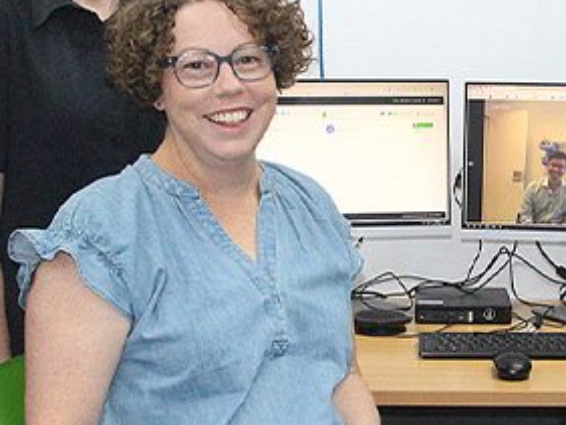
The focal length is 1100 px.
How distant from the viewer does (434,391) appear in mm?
1999

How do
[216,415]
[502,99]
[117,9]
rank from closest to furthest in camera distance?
[216,415]
[117,9]
[502,99]

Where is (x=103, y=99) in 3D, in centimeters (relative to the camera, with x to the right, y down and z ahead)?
(-29, -19, 190)

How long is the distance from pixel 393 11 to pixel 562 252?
0.74 metres

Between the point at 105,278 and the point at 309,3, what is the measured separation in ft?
4.72

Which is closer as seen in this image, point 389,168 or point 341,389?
point 341,389

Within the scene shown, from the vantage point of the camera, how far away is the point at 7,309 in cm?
198

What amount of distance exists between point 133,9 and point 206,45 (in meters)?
0.13

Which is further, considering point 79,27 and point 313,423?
point 79,27

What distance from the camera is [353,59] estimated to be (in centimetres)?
273

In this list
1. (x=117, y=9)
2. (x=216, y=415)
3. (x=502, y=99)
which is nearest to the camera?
(x=216, y=415)

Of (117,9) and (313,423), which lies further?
(117,9)

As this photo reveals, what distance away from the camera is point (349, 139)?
2508mm

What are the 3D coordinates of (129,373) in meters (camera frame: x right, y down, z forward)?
(-0.19, 0.21, 1.49)

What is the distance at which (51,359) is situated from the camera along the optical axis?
143 centimetres

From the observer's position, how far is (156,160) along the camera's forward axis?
1.62m

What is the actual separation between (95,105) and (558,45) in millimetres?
1254

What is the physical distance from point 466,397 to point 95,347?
808 mm

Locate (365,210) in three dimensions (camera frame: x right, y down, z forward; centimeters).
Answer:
(19, 0, 251)

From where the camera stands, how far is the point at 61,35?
75.7 inches

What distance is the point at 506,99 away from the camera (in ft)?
8.04

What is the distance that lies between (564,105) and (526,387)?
0.73 m

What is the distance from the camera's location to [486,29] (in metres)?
2.67
